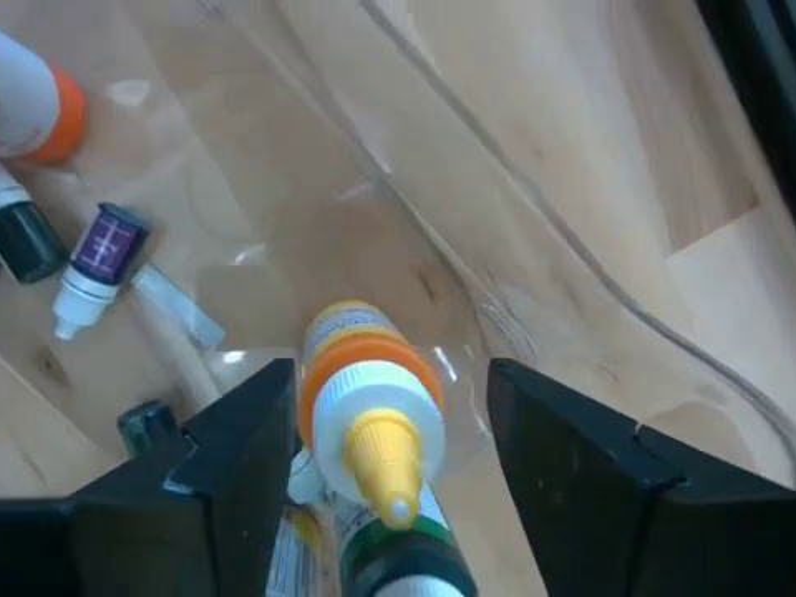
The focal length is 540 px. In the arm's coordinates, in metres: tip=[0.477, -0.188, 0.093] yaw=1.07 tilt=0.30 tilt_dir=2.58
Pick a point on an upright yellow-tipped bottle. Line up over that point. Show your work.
Upright yellow-tipped bottle: pixel (375, 427)
Spot straight below the gripper: (404, 389)
Offset right in the picture ≈ -0.006 m
Offset up in the picture ≈ -0.006 m
Picture right, in the arm's axes = (cos(yaw), sin(yaw)) = (cos(1.07), sin(1.07)) = (0.480, 0.877)
Picture up, in the arm's axes = (-sin(yaw), cos(yaw)) = (-0.877, 0.480)
Move = offset right × picture right + offset up × picture up = -0.006 × (0.480, 0.877) + (-0.006) × (-0.877, 0.480) = (0.002, -0.008) m
New position = tip + move = (0.477, -0.188) + (0.002, -0.008) = (0.479, -0.196) m
Distance to move = √(0.002² + (-0.008)²) = 0.008 m
Already lined up (within 0.02 m)? 0.008 < 0.02, so yes
